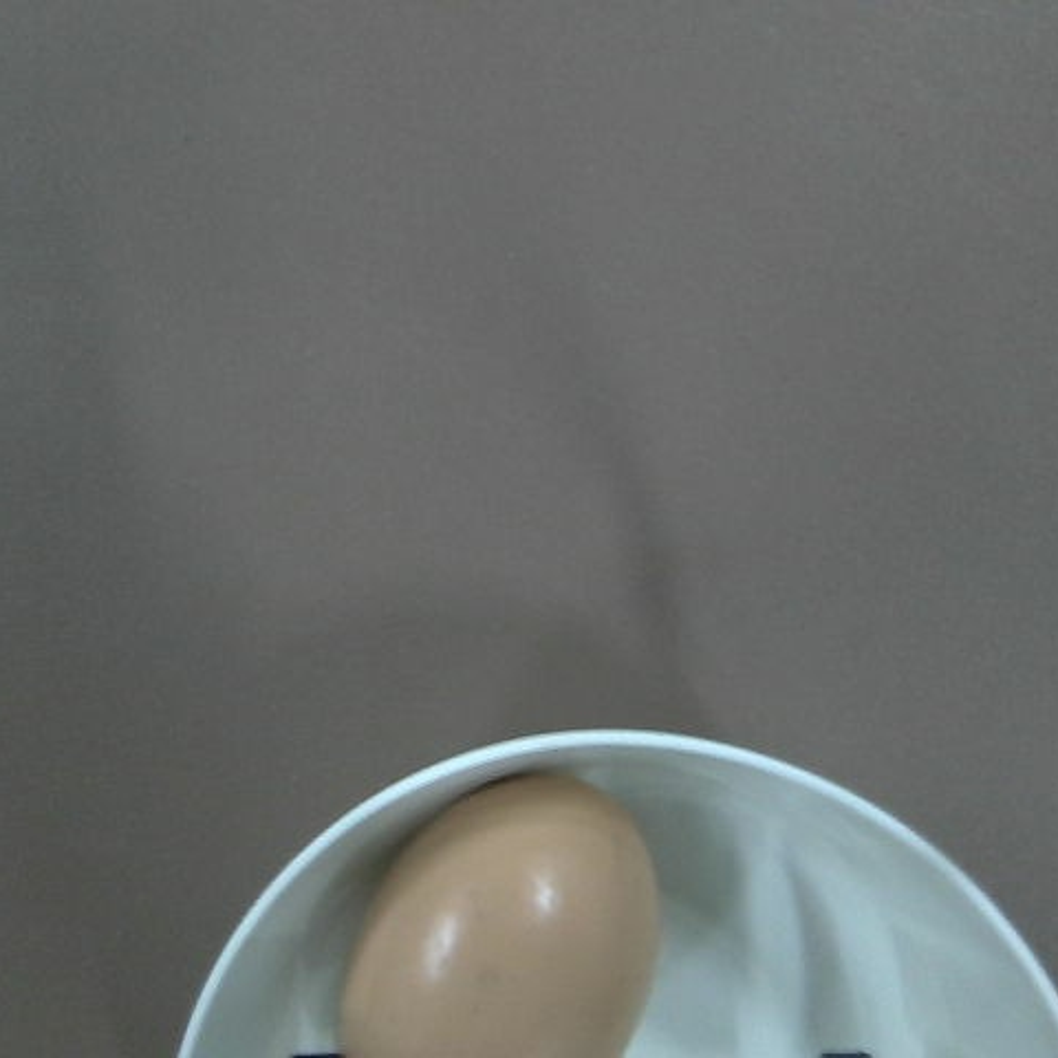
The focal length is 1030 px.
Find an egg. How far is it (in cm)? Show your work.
Pixel: (508, 942)
Edges: (366, 915), (657, 915)
Size in the image = 657 - 366 = 291 px
Physical size ≈ 4.2 cm
Distance = focal length × physical size / size in the image = 1030 × 4.2 / 291 = 14.9 cm
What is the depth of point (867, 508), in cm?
17.7
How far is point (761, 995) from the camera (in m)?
0.169
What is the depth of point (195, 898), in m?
0.184
